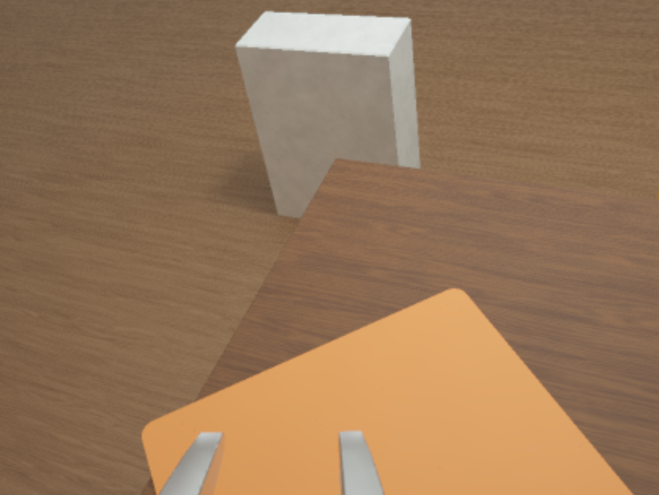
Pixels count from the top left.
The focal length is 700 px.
* **closer to camera (the point at (517,144) vs the point at (405,445)):** the point at (405,445)
* **distance camera to the point at (85,461):** 156.7 cm
* **range to the point at (516,210):** 67.8 cm
* **depth reading for the point at (473,62):** 250.4 cm
* **point-to-point distance the point at (473,62)–the point at (517,144):** 50.8 cm
* **spatial distance the point at (599,279) to the point at (85,461):** 131.7 cm
* **the point at (599,279) camera range:** 60.4 cm
